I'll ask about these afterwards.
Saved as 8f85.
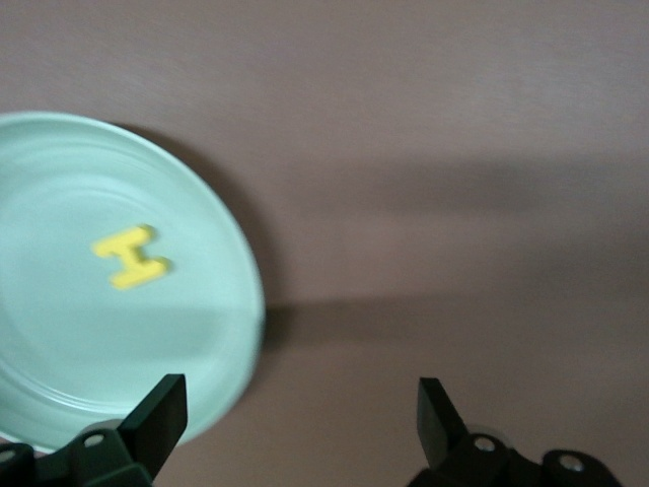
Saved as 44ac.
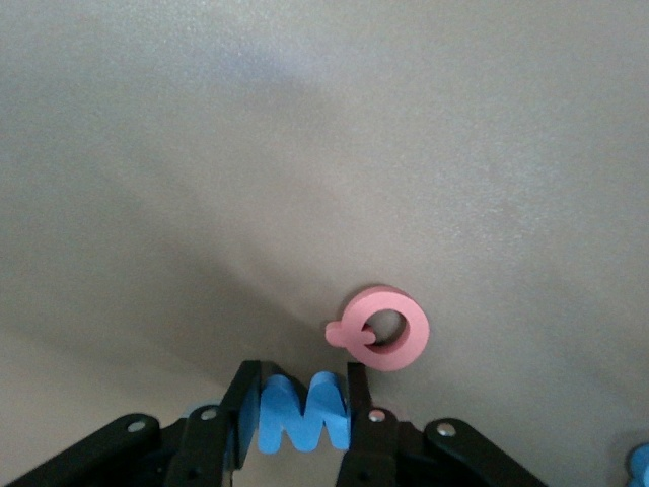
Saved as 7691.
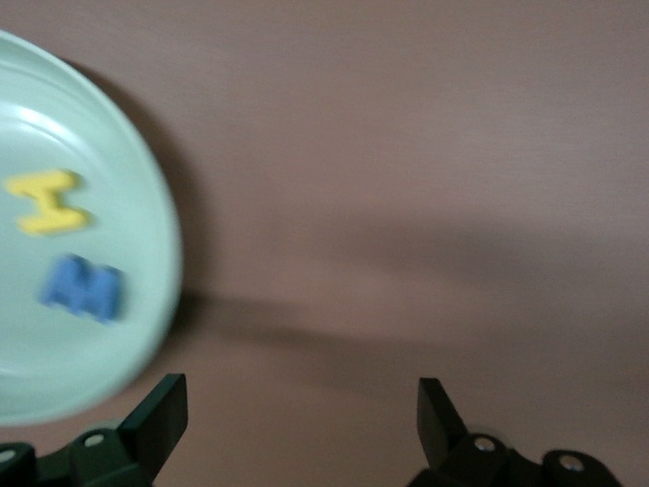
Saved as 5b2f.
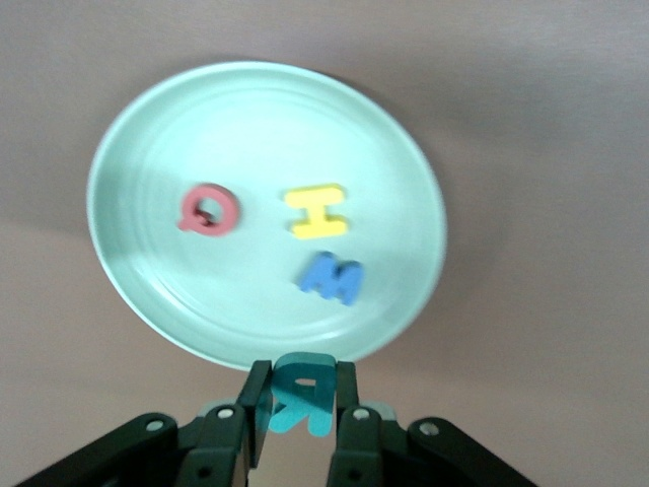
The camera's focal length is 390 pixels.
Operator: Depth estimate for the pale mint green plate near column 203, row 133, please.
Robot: 21.3 cm
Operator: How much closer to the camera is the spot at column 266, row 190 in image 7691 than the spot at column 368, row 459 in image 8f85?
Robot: 6.0 cm
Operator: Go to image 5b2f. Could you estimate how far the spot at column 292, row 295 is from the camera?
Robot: 26.9 cm
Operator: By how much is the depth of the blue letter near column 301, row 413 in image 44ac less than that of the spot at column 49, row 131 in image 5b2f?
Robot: 6.7 cm
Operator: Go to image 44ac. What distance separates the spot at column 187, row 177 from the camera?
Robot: 14.7 cm
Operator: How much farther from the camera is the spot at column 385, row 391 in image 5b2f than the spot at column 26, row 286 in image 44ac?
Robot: 16.7 cm
